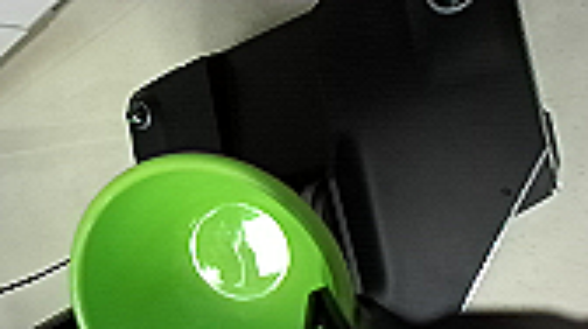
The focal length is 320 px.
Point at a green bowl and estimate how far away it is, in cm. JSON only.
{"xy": [204, 250], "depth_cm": 17.5}
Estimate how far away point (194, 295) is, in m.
0.167
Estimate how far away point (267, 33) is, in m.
0.529
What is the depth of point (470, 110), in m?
0.353
